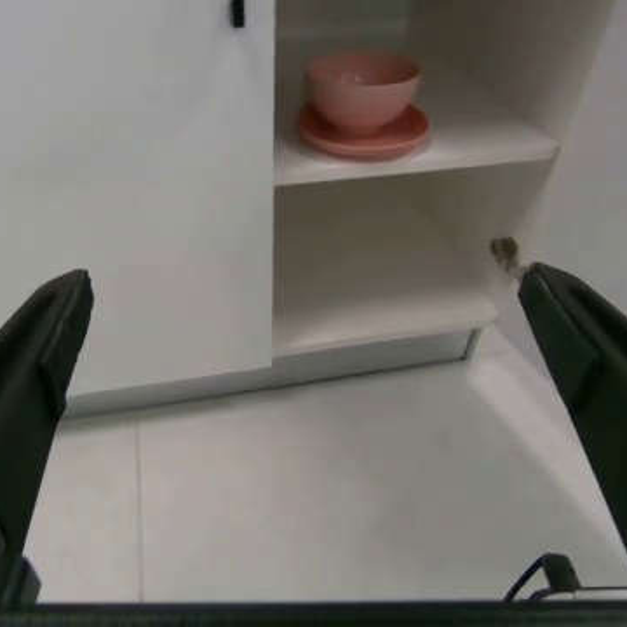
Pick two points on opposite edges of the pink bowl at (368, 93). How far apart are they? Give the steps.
Physical size: about 12.6 cm
Edge pixels: (309, 93), (413, 93)
Apparent size = 413 - 309 = 104 px
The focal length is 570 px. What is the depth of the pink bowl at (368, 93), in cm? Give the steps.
Distance = focal length * physical size / apparent size = 570 * 12.6 / 104 = 69.1 cm
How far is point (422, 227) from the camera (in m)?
1.048
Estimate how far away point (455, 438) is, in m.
0.882
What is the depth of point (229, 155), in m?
0.622
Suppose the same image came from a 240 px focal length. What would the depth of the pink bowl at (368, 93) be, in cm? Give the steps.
Distance = focal length * physical size / apparent size = 240 * 12.6 / 104 = 29.1 cm
